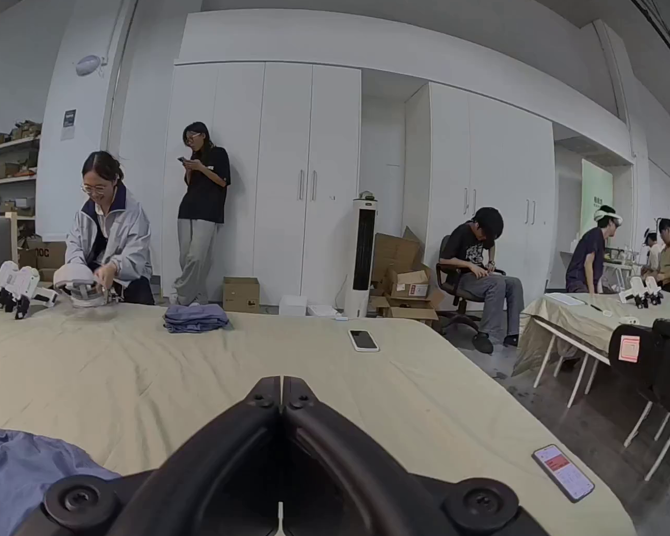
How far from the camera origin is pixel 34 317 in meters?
0.66

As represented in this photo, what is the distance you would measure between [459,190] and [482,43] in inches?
86.90

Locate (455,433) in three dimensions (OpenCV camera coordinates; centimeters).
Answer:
(26.5, 34.4, 53.5)

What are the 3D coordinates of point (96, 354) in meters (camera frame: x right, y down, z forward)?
(-0.630, 0.251, 0.597)

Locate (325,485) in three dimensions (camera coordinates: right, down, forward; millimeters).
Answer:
(0, 64, 72)

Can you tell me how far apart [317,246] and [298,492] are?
257.6 cm

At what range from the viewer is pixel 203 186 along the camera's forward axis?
216.1cm

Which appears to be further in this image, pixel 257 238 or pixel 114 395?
pixel 257 238

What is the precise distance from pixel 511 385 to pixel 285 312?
174.9 cm

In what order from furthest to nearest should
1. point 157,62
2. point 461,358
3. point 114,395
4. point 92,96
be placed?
point 157,62 → point 92,96 → point 461,358 → point 114,395

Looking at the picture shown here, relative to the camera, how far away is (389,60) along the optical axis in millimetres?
2459

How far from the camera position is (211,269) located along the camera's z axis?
2.52 metres

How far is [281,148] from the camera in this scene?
2443 millimetres

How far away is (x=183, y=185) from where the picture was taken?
7.694ft

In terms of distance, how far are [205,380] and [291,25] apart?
313.4 centimetres

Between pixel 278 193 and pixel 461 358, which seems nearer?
pixel 461 358

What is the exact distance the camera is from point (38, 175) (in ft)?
6.67

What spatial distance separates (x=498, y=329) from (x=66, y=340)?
8.298 feet

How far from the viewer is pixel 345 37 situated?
235.5 centimetres

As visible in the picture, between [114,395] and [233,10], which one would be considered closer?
[114,395]

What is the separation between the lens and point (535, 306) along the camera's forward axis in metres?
1.40

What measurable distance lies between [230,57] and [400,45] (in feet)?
5.67

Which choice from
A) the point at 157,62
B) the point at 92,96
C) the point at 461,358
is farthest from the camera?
the point at 157,62
